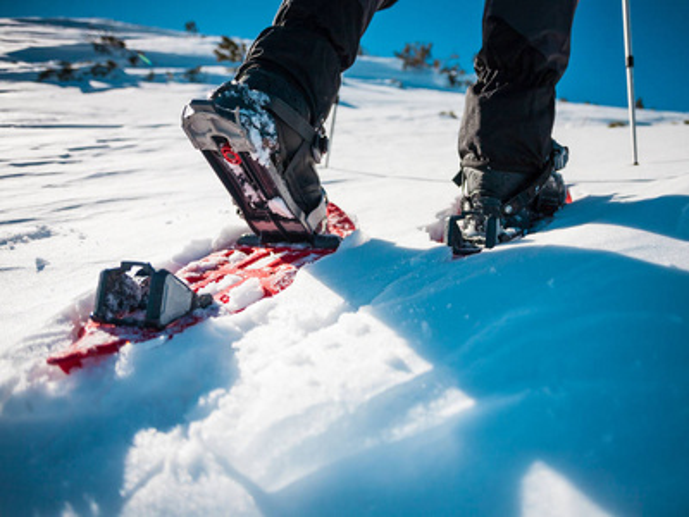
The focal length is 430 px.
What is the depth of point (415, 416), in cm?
33.3
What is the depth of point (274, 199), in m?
0.649
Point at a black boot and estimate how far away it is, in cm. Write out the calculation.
Location: (264, 154)
Edges: (229, 81), (307, 240)
Apparent span = sqrt((307 - 229)^2 + (240 - 81)^2) = 177 px
Physical span: about 25.0 cm
Distance = focal length * physical span / apparent span = 430 * 25.0 / 177 = 60.7 cm
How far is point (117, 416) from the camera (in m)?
0.370
